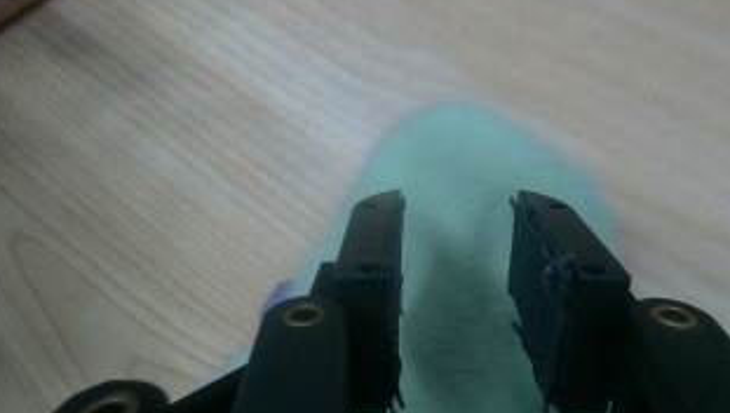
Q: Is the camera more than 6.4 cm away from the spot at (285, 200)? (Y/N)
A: Y
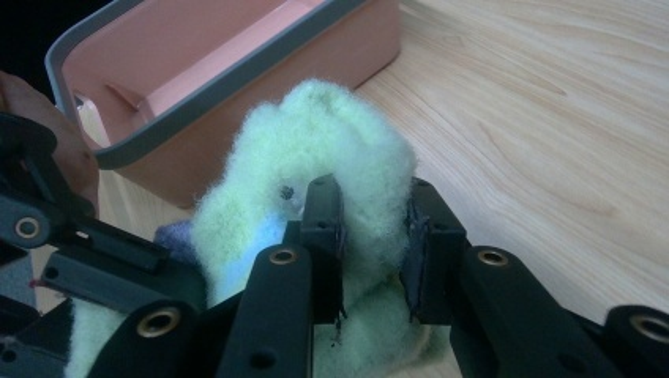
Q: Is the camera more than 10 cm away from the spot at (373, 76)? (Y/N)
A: Y
